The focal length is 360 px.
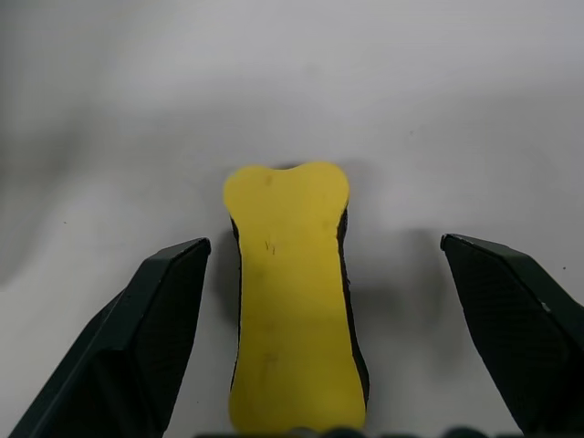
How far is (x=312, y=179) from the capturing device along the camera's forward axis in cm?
10.1

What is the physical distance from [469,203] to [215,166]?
8.4 centimetres

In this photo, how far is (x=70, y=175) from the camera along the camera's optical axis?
0.124 metres

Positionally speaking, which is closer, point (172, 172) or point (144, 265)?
point (144, 265)

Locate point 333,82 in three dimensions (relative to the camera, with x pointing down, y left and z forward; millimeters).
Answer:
(-49, -17, 130)

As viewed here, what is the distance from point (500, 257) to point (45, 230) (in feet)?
0.435

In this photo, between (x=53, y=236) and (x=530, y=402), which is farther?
(x=53, y=236)

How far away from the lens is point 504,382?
75 mm

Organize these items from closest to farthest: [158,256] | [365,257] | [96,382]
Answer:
[96,382] < [158,256] < [365,257]

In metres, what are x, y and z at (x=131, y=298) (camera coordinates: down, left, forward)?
(0.015, 0.029, 0.067)

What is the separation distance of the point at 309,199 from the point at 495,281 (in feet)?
0.158

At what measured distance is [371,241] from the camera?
0.111 m

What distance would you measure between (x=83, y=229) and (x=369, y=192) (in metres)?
0.095

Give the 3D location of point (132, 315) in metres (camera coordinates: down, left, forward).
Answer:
(0.017, 0.027, 0.063)

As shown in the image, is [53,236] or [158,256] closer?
[158,256]

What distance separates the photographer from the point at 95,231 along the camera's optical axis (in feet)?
0.387

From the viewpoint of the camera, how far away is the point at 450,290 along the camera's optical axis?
105 mm

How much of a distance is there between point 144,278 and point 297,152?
2.73 inches

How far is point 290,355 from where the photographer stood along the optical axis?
0.276 ft

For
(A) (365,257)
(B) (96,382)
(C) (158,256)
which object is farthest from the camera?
(A) (365,257)

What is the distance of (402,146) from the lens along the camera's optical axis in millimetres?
121

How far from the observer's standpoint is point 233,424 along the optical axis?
3.13 inches
